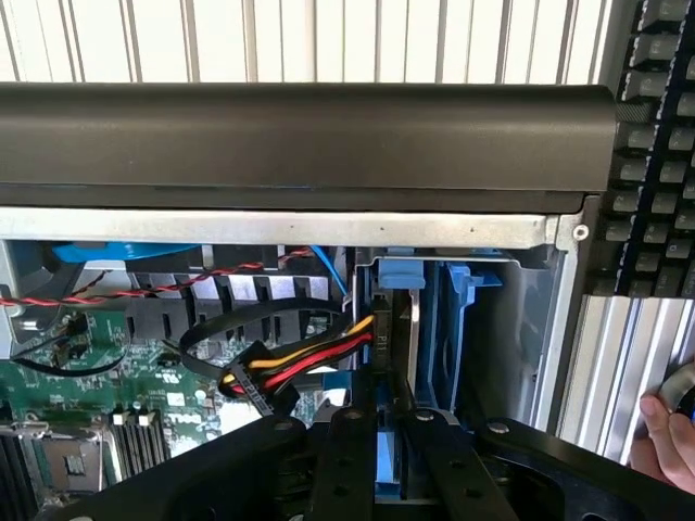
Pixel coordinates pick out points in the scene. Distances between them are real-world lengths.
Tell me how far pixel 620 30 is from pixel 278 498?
1.028 ft

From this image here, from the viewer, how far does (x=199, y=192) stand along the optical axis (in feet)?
0.438

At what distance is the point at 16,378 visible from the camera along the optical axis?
34.3cm

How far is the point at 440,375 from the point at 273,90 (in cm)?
15.4

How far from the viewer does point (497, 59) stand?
0.277 meters

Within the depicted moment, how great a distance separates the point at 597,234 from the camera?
0.278 m

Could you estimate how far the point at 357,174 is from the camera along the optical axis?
0.129 meters

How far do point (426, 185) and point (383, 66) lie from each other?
0.616 ft

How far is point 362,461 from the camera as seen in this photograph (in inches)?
3.40

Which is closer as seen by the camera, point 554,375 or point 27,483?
point 554,375

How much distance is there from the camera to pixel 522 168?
0.416 feet

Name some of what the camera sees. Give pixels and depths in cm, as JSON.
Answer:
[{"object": "keyboard", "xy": [652, 163], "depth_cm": 25.9}, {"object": "disk", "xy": [404, 327], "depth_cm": 16.8}]

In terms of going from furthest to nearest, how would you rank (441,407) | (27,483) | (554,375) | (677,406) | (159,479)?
(27,483) > (677,406) > (441,407) > (554,375) > (159,479)

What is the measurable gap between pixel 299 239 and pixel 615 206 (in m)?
0.225

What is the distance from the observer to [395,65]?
28.2 centimetres

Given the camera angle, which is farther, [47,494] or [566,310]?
[47,494]

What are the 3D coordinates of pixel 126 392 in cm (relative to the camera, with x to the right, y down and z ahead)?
(-17.9, 10.3, 34.3)

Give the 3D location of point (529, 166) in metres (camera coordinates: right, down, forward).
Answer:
(0.054, -0.029, 0.127)
